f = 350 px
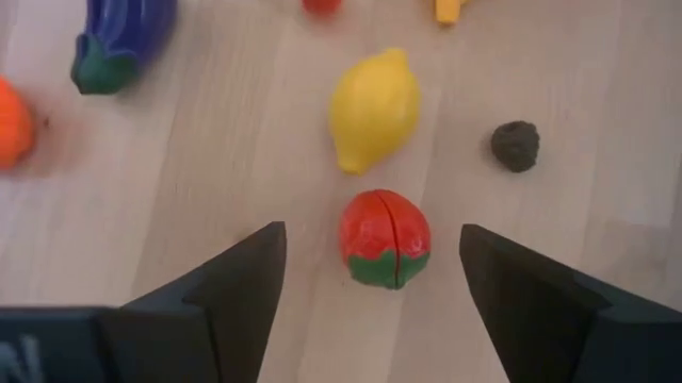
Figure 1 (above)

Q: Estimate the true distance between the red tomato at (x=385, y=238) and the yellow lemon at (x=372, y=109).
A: 5.6 cm
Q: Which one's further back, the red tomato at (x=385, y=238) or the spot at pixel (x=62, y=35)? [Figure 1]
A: the spot at pixel (x=62, y=35)
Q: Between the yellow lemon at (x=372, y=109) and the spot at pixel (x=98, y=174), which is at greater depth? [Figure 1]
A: the spot at pixel (x=98, y=174)
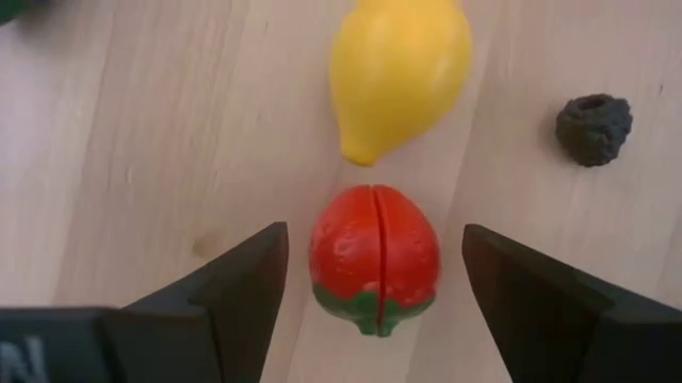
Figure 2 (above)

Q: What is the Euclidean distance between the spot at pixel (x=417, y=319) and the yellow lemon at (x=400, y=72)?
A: 9.8 cm
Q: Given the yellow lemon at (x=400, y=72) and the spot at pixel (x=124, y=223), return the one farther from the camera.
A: the spot at pixel (x=124, y=223)
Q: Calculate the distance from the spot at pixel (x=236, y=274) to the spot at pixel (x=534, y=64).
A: 14.0 cm
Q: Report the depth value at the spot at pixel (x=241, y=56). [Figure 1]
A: 19.0 cm
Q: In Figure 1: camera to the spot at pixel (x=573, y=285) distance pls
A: 6.7 cm
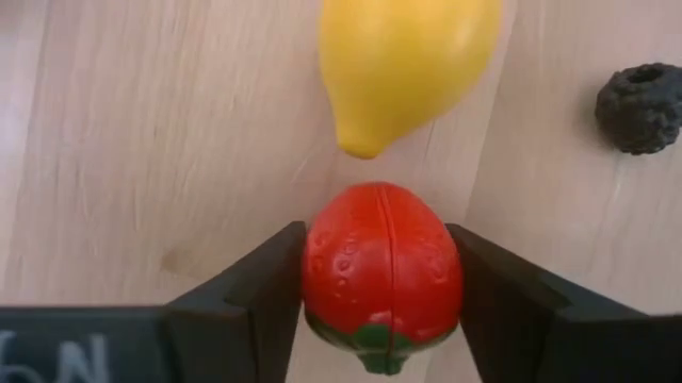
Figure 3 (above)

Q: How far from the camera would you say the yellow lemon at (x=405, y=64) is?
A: 7.4 cm
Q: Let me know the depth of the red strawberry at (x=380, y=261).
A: 7.8 cm
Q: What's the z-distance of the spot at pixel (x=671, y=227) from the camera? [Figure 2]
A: 14.7 cm
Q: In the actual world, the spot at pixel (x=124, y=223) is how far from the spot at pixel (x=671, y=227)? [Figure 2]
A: 22.5 cm
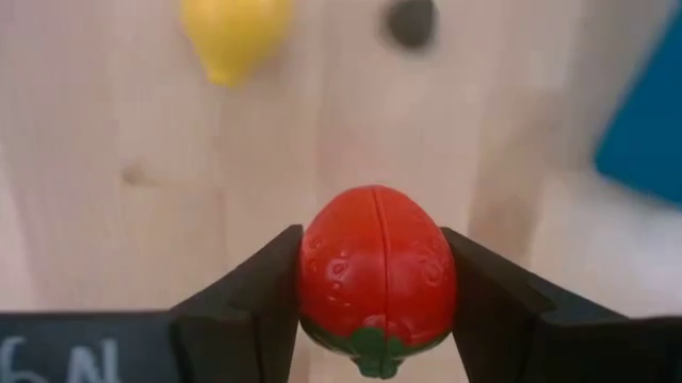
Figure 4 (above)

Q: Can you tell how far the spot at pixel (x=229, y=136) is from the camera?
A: 17.4 cm
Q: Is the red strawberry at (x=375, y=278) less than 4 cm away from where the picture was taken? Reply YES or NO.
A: NO
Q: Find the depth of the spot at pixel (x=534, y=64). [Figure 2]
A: 13.9 cm
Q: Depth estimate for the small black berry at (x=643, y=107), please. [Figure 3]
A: 9.8 cm
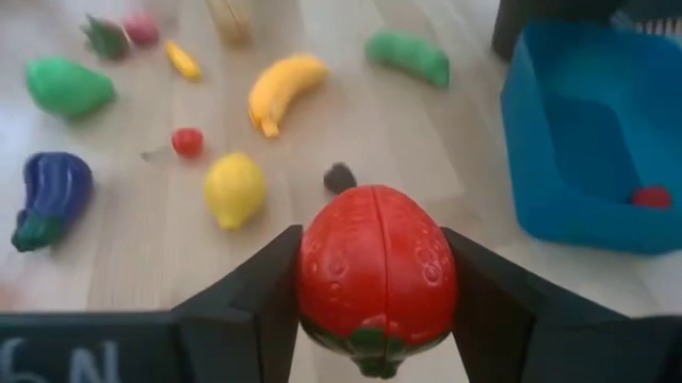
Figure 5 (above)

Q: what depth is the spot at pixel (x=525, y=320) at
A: 6.3 cm
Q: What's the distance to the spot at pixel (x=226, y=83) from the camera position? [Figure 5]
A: 34.8 cm
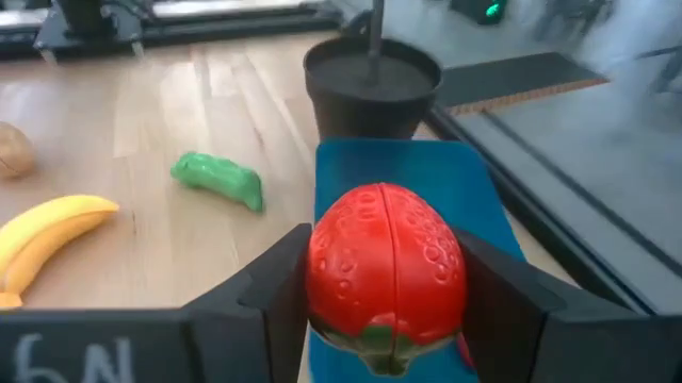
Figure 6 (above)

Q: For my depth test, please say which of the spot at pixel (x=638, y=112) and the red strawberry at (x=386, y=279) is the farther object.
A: the spot at pixel (x=638, y=112)
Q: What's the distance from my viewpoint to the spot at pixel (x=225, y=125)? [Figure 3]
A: 11.0 cm
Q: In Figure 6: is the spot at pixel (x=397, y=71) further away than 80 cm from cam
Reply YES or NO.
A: NO
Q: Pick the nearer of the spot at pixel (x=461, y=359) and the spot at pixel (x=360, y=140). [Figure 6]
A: the spot at pixel (x=461, y=359)
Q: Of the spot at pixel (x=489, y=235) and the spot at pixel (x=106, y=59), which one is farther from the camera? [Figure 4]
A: the spot at pixel (x=489, y=235)
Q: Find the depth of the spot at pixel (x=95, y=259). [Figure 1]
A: 18.1 cm
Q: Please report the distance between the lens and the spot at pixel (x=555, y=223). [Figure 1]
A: 19.3 cm
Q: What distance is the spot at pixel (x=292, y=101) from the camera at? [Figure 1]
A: 19.0 cm
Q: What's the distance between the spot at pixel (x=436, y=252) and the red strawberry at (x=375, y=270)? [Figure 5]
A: 1.7 cm
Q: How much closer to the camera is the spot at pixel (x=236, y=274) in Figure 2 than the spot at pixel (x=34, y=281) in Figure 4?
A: 10.6 cm
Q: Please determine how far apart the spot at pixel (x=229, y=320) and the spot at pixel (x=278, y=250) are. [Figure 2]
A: 3.2 cm
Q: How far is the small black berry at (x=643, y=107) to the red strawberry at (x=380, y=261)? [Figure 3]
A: 8.9 cm
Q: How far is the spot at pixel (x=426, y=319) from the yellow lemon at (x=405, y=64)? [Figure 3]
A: 5.6 cm
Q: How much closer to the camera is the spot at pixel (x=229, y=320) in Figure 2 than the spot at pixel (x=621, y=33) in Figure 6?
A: 303.0 cm
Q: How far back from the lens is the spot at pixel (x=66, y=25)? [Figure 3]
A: 10.5 cm
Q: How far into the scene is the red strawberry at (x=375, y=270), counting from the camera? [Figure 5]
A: 7.9 cm
